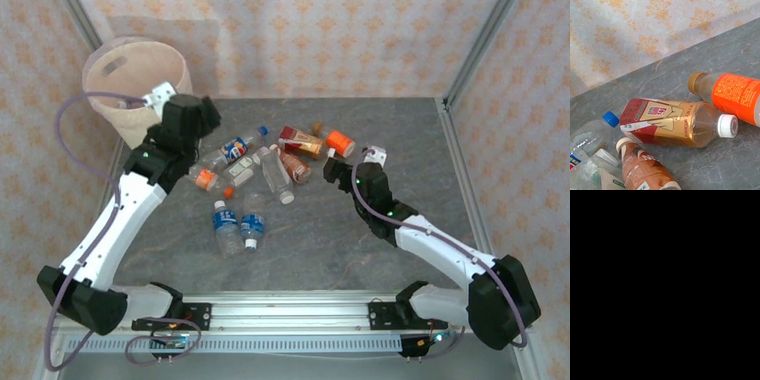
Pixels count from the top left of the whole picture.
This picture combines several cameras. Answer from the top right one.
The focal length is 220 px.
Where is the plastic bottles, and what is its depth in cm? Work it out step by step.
Pixel: (683, 127)
Edges: (677, 145), (679, 101)
Size in pixels = sqrt((679 - 677)^2 + (145 - 101)^2) = 44 px
Actual size ≈ 6.2 cm
Depth = focal length * actual size / size in pixels = 220 * 6.2 / 44 = 31.0 cm
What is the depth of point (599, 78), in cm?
59.2
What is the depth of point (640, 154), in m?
0.304
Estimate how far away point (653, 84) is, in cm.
47.7
